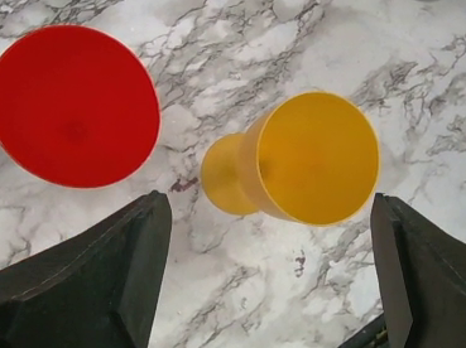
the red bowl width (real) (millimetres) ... 86
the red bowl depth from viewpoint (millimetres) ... 260
